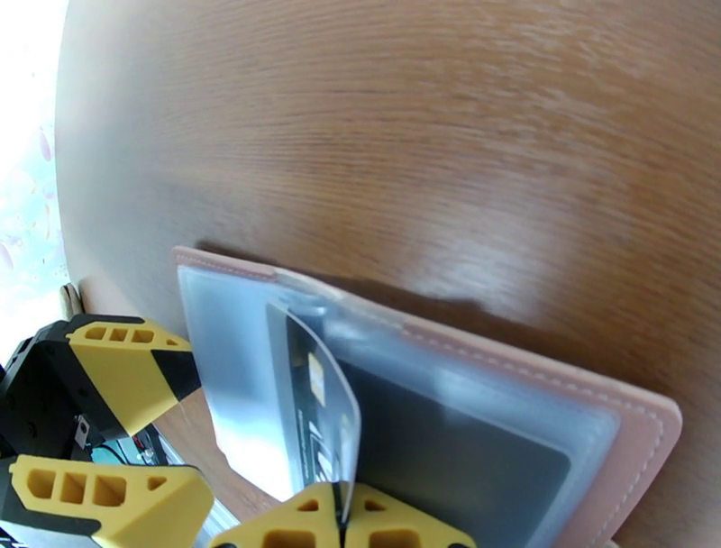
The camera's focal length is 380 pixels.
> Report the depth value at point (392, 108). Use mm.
65 mm
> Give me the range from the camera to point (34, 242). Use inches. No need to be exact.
16 in
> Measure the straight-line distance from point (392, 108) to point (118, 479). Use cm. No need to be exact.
11 cm
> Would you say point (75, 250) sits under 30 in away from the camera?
yes
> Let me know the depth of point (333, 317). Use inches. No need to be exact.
4 in
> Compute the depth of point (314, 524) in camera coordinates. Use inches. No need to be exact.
3 in
